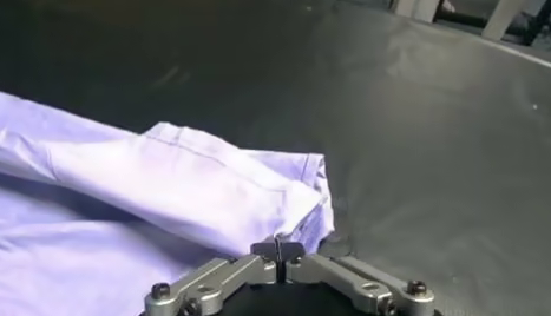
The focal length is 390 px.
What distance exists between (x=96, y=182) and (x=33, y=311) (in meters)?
0.094

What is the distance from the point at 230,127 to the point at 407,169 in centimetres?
16.1

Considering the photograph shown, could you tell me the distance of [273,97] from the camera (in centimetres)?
39.0

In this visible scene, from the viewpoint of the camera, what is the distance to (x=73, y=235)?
0.841 feet

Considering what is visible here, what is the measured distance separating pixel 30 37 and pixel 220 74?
0.742 feet

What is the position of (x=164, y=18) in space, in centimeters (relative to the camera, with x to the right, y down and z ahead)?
(-13.9, -17.4, 47.5)

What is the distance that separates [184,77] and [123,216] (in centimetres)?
17.8

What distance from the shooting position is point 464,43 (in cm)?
49.4

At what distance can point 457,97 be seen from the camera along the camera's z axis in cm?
41.8

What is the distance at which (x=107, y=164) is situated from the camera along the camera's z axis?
0.252 m

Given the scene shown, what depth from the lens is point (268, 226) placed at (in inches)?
9.91

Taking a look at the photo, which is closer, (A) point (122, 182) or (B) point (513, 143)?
(A) point (122, 182)

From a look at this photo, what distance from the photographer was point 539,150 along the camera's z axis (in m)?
0.374

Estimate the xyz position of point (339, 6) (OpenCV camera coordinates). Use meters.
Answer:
(0.086, -0.207, 0.531)

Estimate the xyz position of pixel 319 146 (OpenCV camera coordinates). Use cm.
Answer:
(3.8, -1.0, 35.0)

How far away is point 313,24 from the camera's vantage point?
494 millimetres

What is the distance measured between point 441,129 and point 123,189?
29.6cm

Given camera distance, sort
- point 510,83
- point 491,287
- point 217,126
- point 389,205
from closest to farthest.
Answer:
point 491,287, point 389,205, point 217,126, point 510,83

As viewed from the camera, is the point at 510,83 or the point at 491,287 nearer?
the point at 491,287

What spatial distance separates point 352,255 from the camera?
0.920ft

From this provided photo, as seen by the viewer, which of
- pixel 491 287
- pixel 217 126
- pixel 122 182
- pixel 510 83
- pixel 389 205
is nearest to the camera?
pixel 122 182

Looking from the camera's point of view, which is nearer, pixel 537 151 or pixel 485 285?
pixel 485 285

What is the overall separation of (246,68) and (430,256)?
0.257 metres
